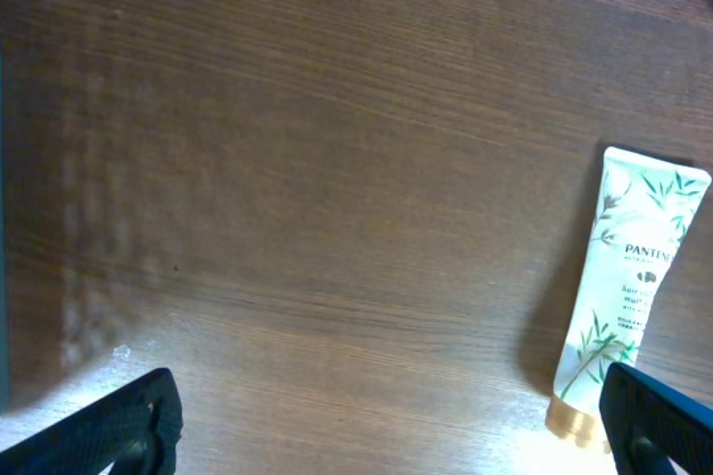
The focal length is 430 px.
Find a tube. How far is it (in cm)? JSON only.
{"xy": [651, 189], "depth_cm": 29.7}
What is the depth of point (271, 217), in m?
0.320
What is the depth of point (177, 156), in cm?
31.1
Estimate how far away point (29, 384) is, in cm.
34.8
